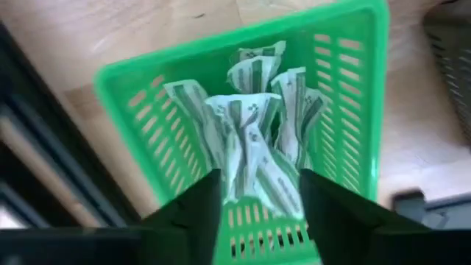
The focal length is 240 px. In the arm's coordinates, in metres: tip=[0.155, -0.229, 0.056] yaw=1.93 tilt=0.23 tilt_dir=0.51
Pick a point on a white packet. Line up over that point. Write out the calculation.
White packet: at (251, 73)
Where the gripper would land: (254, 147)
Error right in the image ≈ -0.001 m
Error up in the image ≈ 0.035 m
Image right, in the arm's axes = (cos(yaw), sin(yaw)) = (cos(1.93), sin(1.93)) = (-0.352, 0.936)
Image up, in the arm's axes = (-sin(yaw), cos(yaw)) = (-0.936, -0.352)
Move = error right * image right + error up * image up = -0.001 * (-0.352, 0.936) + 0.035 * (-0.936, -0.352) = (-0.032, -0.013) m
Goal = tip + move = (0.155, -0.229) + (-0.032, -0.013) = (0.123, -0.242) m
Length of the move = sqrt((-0.032)^2 + (-0.013)^2) = 0.035 m
Lined up to begin with (within 0.02 m)? 0.035 >= 0.02, so no
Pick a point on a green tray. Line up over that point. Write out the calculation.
Green tray: at (334, 34)
Where the gripper would land: (254, 147)
Error right in the image ≈ 0.037 m
Error up in the image ≈ 0.055 m
Image right, in the arm's axes = (cos(yaw), sin(yaw)) = (cos(1.93), sin(1.93)) = (-0.352, 0.936)
Image up, in the arm's axes = (-sin(yaw), cos(yaw)) = (-0.936, -0.352)
Move = error right * image right + error up * image up = 0.037 * (-0.352, 0.936) + 0.055 * (-0.936, -0.352) = (-0.065, 0.015) m
Goal = tip + move = (0.155, -0.229) + (-0.065, 0.015) = (0.090, -0.214) m
Length of the move = sqrt((-0.065)^2 + 0.015^2) = 0.067 m
Lined up to begin with (within 0.02 m)? 0.067 >= 0.02, so no
